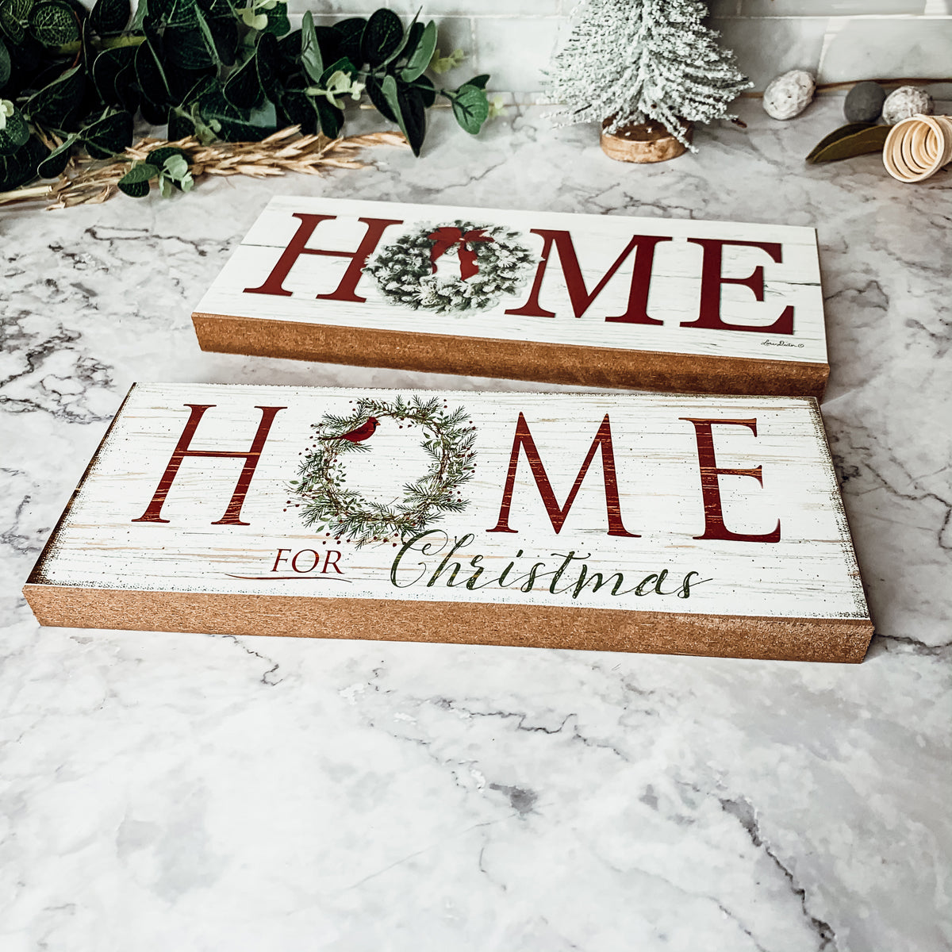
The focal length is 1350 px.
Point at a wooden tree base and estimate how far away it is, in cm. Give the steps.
Position in the image: (642, 142)
Endpoints: (601, 142), (689, 141)
Size in pixels = sqrt((689 - 601)**2 + (142 - 141)**2) = 88 px
Physical size ~ 4.3 cm
Depth = focal length * physical size / size in pixels = 1350 * 4.3 / 88 = 66.0 cm
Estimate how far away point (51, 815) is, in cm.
40.7
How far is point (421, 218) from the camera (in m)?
0.582
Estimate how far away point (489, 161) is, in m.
0.672
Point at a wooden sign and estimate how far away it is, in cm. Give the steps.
Position in the image: (463, 520)
Endpoints: (63, 515), (846, 532)
Size in pixels = sqrt((846 - 63)**2 + (532 - 515)**2) = 783 px
Physical size ~ 26.0 cm
Depth = focal length * physical size / size in pixels = 1350 * 26.0 / 783 = 44.8 cm
